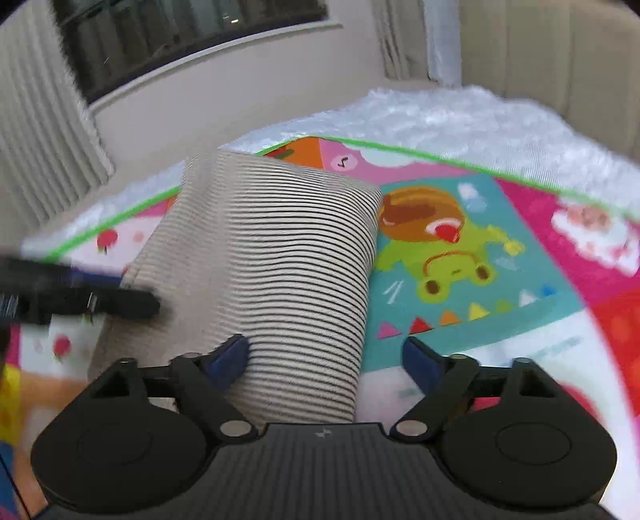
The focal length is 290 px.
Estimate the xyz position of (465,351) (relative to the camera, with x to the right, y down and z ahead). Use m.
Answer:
(0.097, 0.054, 0.181)

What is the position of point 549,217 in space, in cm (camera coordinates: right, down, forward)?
(23.5, -5.6, 24.0)

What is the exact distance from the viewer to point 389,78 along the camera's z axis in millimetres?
1347

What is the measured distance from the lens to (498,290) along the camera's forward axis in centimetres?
20.5

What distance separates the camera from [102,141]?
1.07 metres

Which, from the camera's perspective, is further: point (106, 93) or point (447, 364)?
point (106, 93)

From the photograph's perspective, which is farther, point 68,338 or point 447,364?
point 68,338

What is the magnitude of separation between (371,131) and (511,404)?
0.50 m

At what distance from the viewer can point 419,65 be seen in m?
1.25

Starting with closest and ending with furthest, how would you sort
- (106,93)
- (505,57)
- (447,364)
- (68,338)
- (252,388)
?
(447,364) < (252,388) < (68,338) < (505,57) < (106,93)

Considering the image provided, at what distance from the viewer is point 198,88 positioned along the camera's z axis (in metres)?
1.12

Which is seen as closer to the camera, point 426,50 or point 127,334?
point 127,334

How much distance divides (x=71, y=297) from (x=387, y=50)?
1.69 m

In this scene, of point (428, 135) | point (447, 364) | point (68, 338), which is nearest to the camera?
point (447, 364)

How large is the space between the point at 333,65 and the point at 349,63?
0.311ft

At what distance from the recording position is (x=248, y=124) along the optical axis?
1.31 meters

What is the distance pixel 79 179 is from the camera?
103.7 centimetres

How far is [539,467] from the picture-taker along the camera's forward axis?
0.04 metres

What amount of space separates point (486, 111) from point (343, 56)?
3.569 feet

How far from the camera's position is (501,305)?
196 mm

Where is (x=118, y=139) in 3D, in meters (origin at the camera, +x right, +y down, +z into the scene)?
(-0.984, -0.639, 1.099)

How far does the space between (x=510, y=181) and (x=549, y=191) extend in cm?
5.3

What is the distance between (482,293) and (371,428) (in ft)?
0.63
